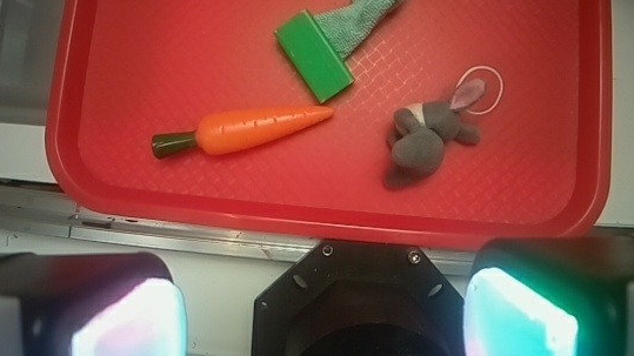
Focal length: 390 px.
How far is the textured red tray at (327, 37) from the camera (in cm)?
29.4
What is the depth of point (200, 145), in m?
0.270
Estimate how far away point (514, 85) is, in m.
0.287
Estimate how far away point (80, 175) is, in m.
0.279
